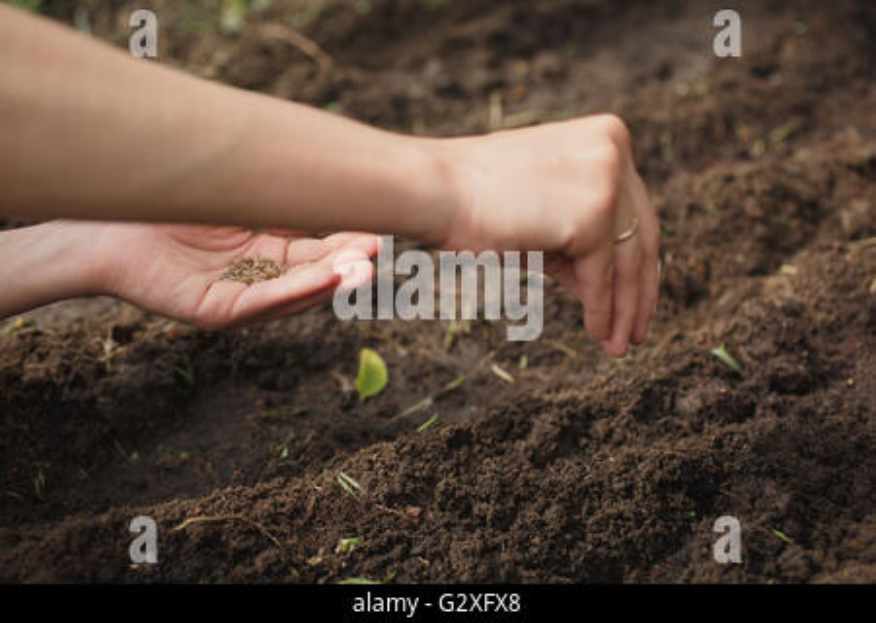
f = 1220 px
Please determine how far apart the point at (814,353) and the twig in soil at (230,518) are.
A) 35 cm
B) 19 cm
C) 67 cm
D) 10 cm
A

Please determine how far apart the point at (592,298) and the point at (37,55) are.
A) 12 cm
B) 29 cm
C) 8 cm
D) 19 cm
B

i need the depth for the twig in soil at (230,518)
A) 37 cm
B) 111 cm
C) 64 cm
D) 21 cm
C

Say the depth of the point at (592,298).
A) 31 cm
B) 15 cm
C) 7 cm
D) 63 cm
D

Check which of the point at (37,55) and the point at (748,411) is farther from the camera.
A) the point at (748,411)
B) the point at (37,55)
A

Find the depth of the point at (814,353).
A) 42 cm
B) 24 cm
C) 72 cm
C

